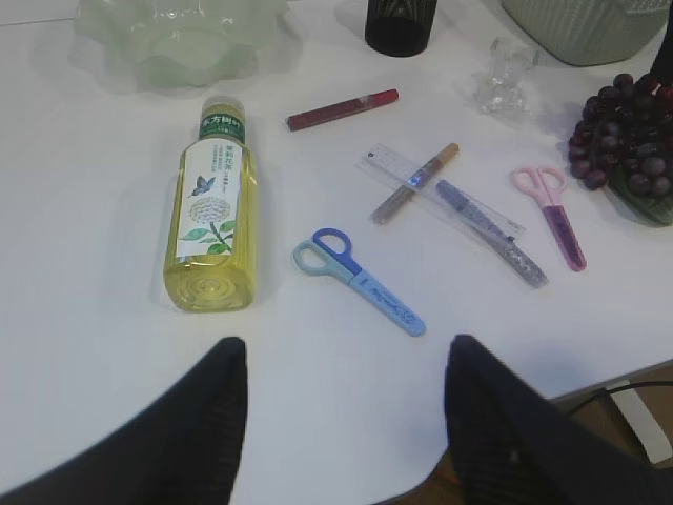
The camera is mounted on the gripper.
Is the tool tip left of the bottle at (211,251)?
No

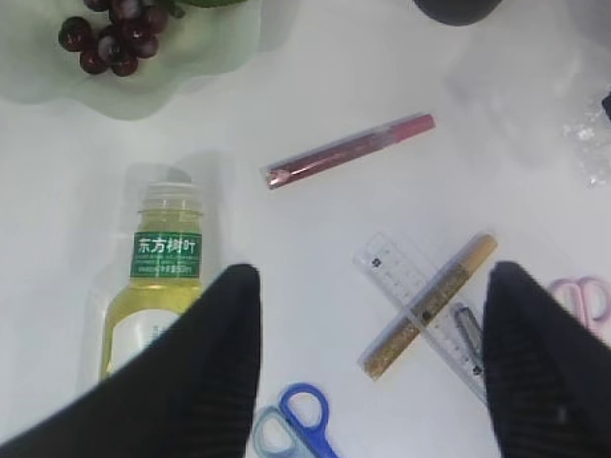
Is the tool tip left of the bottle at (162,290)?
No

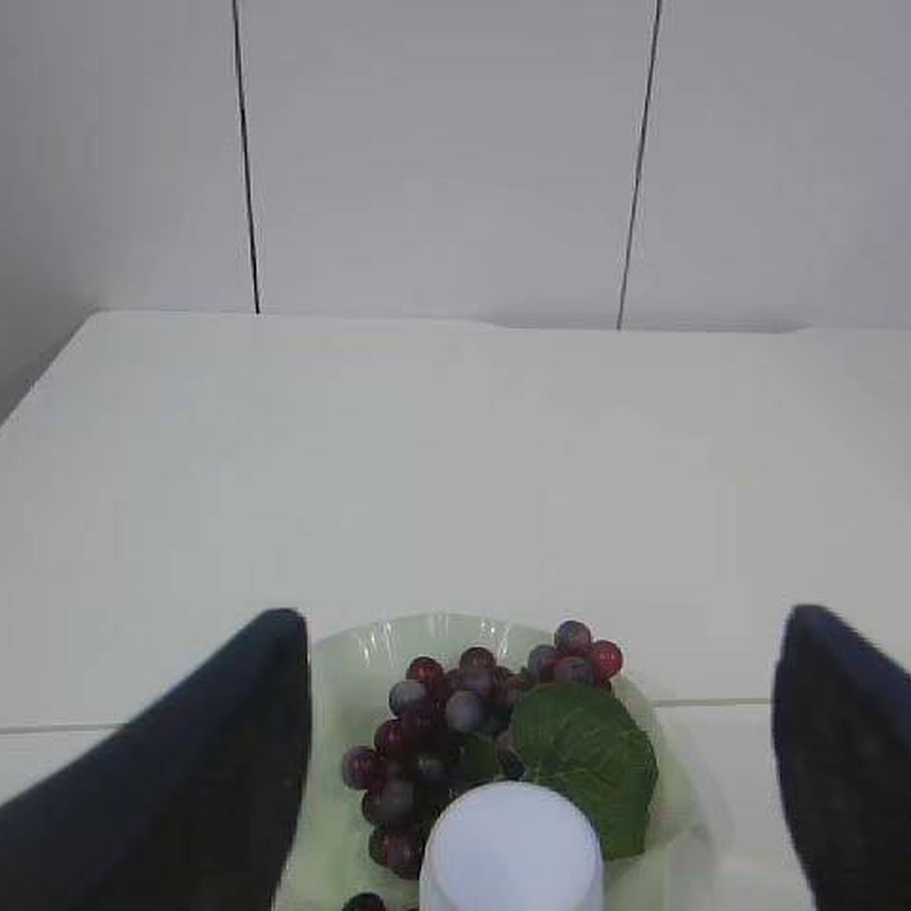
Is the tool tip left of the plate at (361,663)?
No

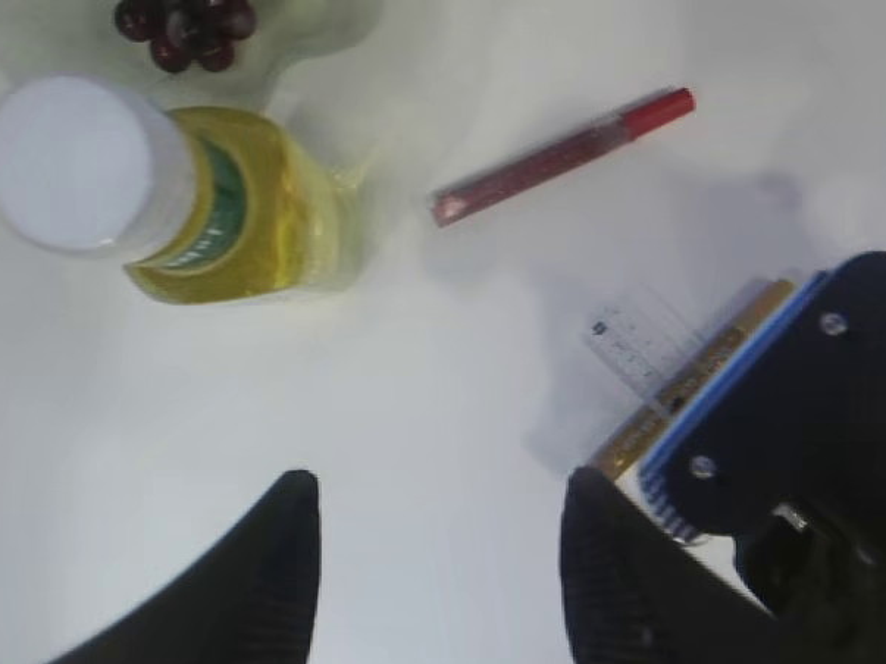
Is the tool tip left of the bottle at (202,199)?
No

